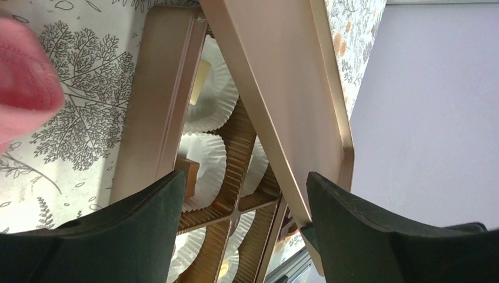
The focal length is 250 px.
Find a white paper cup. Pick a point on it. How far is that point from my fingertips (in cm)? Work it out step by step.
Where the fingertips would meet: pixel (247, 176), depth ≈ 14.9 cm
White paper cup: pixel (202, 147), depth ≈ 23.6 cm
Forward = object depth - fingertip depth = 23.6 - 14.9 = 8.7 cm
Right of the fingertips ≈ -4.3 cm
Down from the fingertips ≈ -1.6 cm
Distance = √(forward² + right² + down²) = √(8.7² + (-4.3)² + (-1.6)²) = 9.8 cm
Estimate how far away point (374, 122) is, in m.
0.705
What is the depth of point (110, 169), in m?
0.186
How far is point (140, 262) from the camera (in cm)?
8.9
